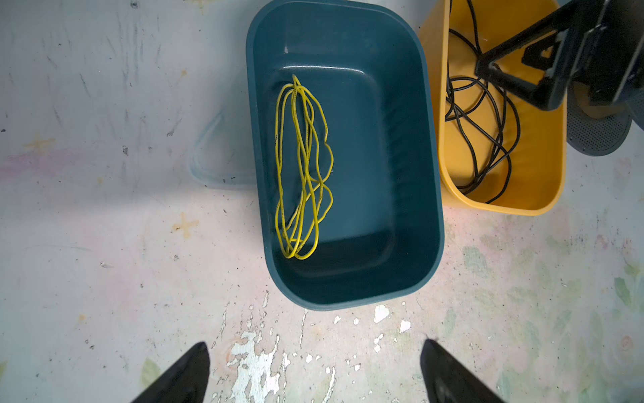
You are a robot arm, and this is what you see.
alignment move for the dark blue bin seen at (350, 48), in inches?
Move 1.7 inches to the right and 5.3 inches up to align with the dark blue bin.
What's the depth of the dark blue bin in this frame, in inches?
Roughly 9.7 inches.
